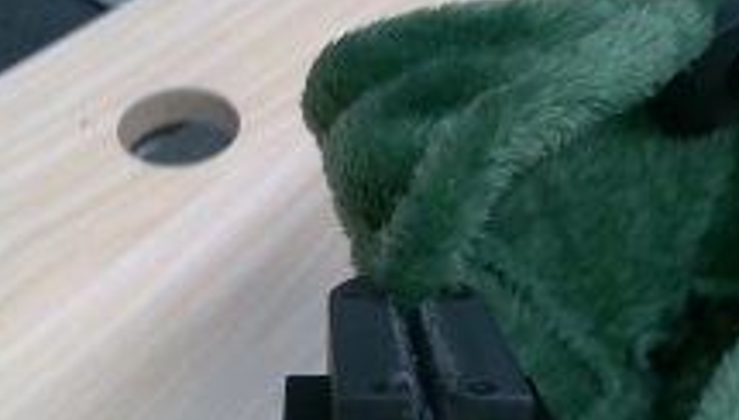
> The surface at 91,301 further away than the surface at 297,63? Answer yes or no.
no
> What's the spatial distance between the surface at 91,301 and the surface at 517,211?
approximately 15.6 cm
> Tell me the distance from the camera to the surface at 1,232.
approximately 26.4 cm
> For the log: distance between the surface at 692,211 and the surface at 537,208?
approximately 3.7 cm
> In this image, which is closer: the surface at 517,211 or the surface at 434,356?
the surface at 434,356
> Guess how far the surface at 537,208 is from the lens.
approximately 15.8 cm
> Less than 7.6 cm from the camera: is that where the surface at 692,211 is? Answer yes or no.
no
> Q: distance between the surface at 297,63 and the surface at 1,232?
approximately 14.8 cm
